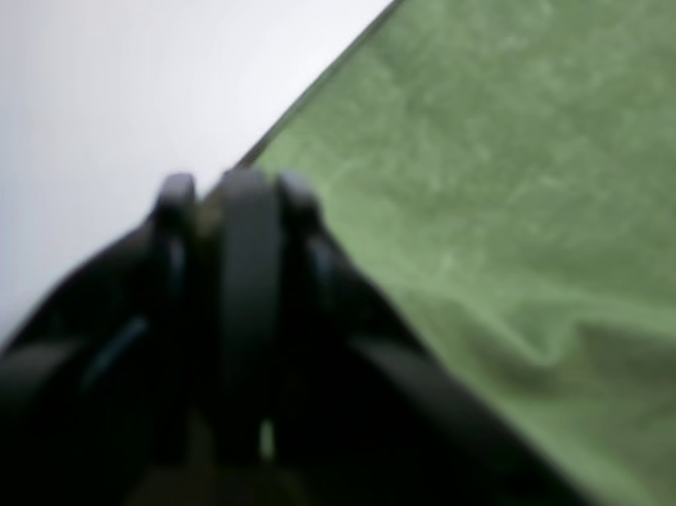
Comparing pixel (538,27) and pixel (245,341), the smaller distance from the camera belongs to pixel (245,341).
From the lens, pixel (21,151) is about 19.6cm away.
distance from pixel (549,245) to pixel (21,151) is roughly 17.5cm
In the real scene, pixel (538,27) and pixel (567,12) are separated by 1.4cm, point to point.
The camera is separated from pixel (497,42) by 25.5cm.
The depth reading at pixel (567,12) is 26.6cm.
